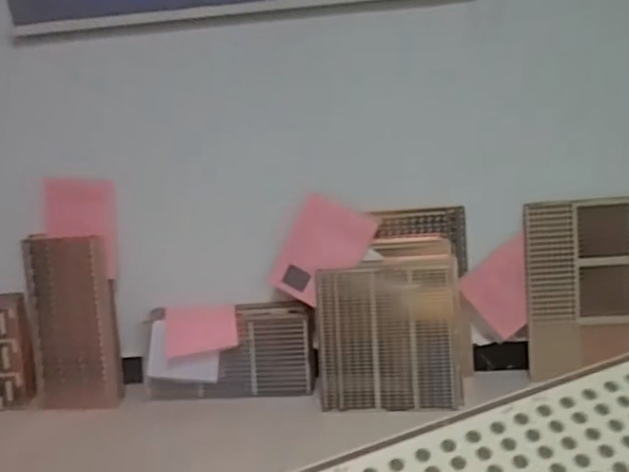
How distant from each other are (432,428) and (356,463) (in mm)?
54

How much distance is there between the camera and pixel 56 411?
6.048ft

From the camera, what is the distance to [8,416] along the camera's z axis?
6.149 feet

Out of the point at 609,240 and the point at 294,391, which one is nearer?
the point at 609,240

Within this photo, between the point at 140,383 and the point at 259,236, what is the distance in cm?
58.4

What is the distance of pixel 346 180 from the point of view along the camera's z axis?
6.716 ft

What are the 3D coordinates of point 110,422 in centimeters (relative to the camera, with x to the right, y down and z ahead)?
(-57.6, 52.8, 181.7)

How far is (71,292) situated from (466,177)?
4.035 ft

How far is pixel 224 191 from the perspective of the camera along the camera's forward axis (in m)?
2.06

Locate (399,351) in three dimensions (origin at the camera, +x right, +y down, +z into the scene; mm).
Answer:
(224, 306, 1642)

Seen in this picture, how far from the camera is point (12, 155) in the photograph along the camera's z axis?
1.98 metres

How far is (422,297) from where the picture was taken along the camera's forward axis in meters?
1.65

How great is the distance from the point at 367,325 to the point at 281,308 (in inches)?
9.96

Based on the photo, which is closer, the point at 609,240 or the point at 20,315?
the point at 609,240

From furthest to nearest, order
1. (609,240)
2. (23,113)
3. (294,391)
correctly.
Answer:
1. (23,113)
2. (294,391)
3. (609,240)

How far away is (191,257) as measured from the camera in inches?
79.94

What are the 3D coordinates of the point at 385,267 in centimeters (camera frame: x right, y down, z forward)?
(19.1, 8.5, 166.1)

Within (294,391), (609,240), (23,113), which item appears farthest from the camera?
(23,113)

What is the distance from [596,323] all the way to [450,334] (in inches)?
15.23

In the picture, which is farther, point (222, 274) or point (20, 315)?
point (222, 274)

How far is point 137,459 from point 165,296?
46.6 cm

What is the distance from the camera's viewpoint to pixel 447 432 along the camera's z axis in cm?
39.6

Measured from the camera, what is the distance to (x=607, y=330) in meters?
1.61
